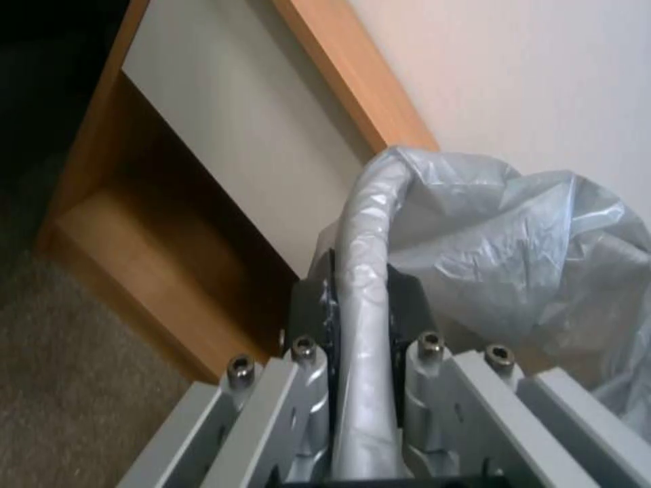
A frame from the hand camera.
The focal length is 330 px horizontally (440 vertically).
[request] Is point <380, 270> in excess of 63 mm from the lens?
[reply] Yes.
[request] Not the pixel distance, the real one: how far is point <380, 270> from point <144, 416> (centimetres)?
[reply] 47.6 cm.
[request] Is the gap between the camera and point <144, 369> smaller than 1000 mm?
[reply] Yes.
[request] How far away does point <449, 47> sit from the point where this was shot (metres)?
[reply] 0.573 m.
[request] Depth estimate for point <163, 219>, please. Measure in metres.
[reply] 0.549 m.
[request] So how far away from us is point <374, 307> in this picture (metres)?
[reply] 0.120 m.
